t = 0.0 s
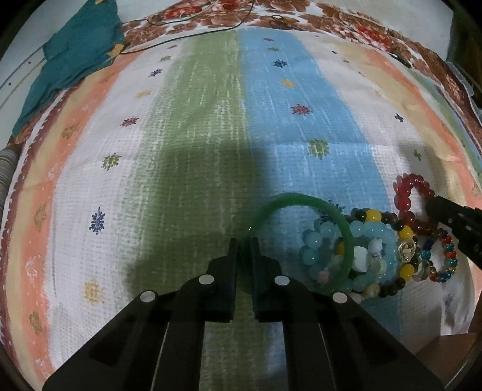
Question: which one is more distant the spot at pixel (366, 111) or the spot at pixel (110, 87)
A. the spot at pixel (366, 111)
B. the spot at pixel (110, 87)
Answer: B. the spot at pixel (110, 87)

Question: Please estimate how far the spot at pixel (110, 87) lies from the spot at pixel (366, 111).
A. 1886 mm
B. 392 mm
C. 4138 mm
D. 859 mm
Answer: B. 392 mm

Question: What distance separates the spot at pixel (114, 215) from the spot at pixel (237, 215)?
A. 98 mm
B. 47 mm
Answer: A. 98 mm

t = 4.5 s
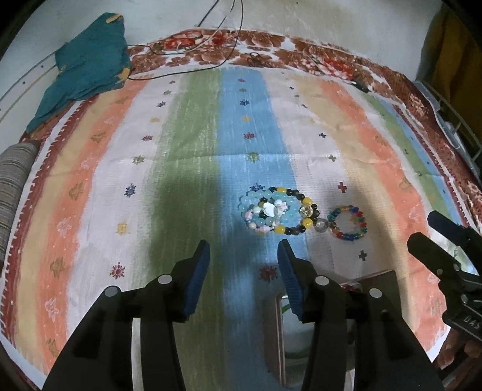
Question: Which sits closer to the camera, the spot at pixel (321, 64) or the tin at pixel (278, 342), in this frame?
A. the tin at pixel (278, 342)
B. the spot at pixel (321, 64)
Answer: A. the tin at pixel (278, 342)

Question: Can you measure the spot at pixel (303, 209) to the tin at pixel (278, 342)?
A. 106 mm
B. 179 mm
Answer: B. 179 mm

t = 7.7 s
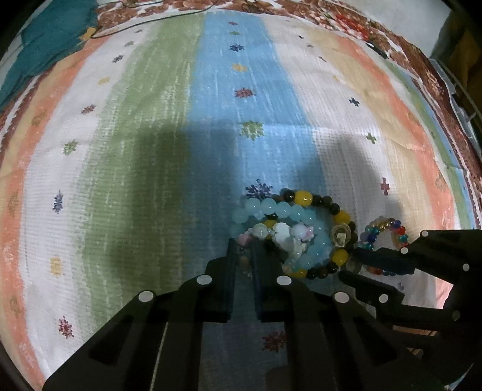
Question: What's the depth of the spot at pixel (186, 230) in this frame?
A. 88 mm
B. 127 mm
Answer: B. 127 mm

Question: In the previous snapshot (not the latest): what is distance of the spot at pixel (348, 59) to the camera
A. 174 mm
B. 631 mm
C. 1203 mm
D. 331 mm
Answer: B. 631 mm

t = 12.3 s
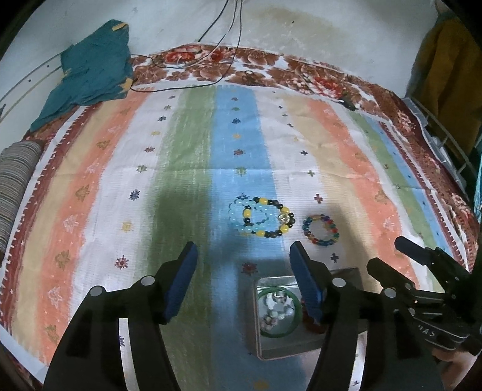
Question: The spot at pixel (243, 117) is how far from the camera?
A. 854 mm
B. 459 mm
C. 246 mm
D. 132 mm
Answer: B. 459 mm

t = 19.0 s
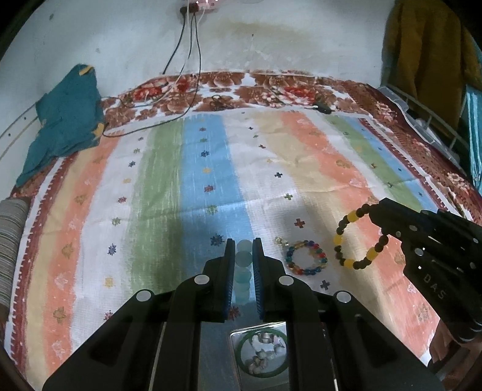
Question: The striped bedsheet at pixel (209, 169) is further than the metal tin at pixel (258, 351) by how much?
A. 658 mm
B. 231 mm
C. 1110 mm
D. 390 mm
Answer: B. 231 mm

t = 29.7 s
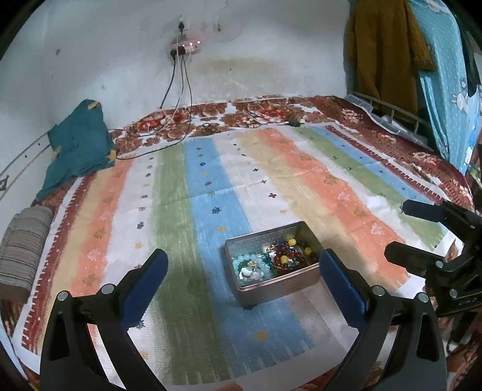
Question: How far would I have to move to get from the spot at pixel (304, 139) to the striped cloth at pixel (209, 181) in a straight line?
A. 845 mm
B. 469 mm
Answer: B. 469 mm

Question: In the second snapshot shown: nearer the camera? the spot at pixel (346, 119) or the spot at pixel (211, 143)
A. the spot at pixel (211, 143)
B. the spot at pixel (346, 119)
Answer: A. the spot at pixel (211, 143)

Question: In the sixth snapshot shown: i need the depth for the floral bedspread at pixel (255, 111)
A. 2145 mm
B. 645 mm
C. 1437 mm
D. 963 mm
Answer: D. 963 mm

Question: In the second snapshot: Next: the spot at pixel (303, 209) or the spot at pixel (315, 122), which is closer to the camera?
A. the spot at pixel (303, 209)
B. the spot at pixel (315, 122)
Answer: A. the spot at pixel (303, 209)

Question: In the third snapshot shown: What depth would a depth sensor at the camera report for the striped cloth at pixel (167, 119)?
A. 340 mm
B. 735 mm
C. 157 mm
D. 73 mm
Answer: C. 157 mm

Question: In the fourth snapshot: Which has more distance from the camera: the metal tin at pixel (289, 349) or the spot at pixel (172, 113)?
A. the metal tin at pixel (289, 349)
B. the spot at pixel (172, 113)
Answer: B. the spot at pixel (172, 113)

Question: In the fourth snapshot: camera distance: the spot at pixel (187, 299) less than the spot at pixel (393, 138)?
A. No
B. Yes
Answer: B. Yes

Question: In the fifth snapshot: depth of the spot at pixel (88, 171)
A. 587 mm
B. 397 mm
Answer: B. 397 mm

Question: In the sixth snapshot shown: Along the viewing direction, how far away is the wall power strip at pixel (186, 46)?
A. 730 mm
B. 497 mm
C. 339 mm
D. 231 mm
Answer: A. 730 mm

